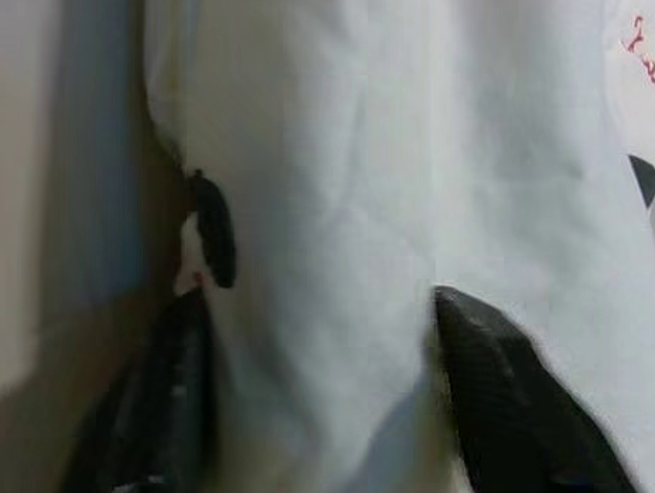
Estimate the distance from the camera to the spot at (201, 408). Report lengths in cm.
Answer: It's about 8.6 cm away.
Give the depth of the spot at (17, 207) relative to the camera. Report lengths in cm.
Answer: Estimated at 8.6 cm.
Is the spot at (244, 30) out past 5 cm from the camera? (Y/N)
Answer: Y
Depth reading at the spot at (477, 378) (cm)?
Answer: The spot at (477, 378) sits about 8.8 cm away.
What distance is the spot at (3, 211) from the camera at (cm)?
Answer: I'd estimate 8.4 cm.
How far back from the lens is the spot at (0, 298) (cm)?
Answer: Estimated at 8.5 cm.
